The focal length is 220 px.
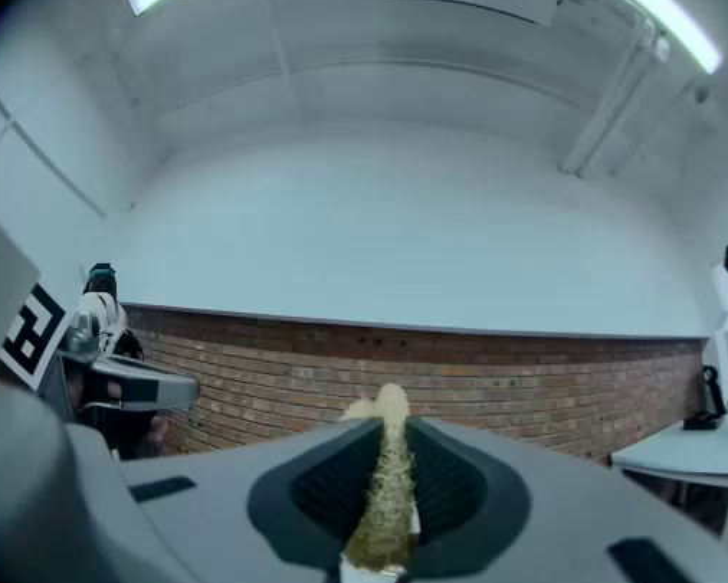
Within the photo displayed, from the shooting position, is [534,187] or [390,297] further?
[534,187]

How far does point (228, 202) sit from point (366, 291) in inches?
44.17

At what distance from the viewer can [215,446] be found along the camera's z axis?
838 mm

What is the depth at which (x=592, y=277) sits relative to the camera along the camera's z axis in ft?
2.73

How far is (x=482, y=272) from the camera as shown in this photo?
912 mm

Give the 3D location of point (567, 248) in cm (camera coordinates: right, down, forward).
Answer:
(115.0, -27.5, 92.2)

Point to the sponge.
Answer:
(384, 491)

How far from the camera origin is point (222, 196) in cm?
132.2

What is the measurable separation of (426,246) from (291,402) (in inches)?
37.46

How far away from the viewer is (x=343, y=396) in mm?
891

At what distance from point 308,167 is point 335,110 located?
0.72m

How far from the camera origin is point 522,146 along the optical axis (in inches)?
52.74

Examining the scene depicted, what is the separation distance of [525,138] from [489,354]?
74.50 inches

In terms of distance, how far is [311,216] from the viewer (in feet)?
3.74

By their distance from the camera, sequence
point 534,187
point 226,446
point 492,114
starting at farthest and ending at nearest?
point 492,114, point 534,187, point 226,446

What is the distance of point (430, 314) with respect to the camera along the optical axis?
2.818 ft

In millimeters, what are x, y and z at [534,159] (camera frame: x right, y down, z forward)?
(1287, -1083, 1263)

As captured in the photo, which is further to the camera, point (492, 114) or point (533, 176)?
point (492, 114)
